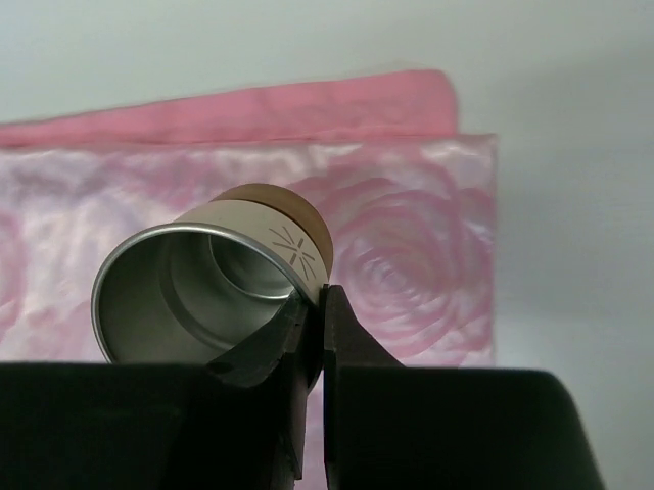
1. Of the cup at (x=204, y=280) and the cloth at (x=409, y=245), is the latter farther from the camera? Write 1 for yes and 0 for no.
1
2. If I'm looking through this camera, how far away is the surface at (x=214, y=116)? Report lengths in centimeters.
26.2 centimeters
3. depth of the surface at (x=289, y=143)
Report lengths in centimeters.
25.5 centimeters
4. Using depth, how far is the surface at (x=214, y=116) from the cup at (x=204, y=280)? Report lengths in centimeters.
13.1 centimeters
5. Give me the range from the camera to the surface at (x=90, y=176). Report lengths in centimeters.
27.6 centimeters
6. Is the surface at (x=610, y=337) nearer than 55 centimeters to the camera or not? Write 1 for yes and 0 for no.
1
